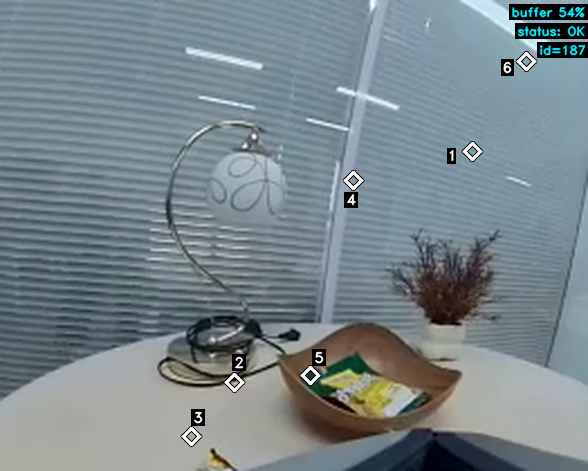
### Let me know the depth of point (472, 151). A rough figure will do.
96 centimetres.

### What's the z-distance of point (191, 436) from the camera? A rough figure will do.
38 centimetres.

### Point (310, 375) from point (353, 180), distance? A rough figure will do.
57 centimetres.

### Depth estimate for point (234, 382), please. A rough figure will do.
52 centimetres.

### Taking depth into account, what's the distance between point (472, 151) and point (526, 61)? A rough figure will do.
44 centimetres.

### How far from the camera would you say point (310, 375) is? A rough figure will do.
47 centimetres.

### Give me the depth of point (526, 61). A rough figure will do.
96 centimetres.

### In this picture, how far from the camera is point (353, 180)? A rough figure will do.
91 centimetres.

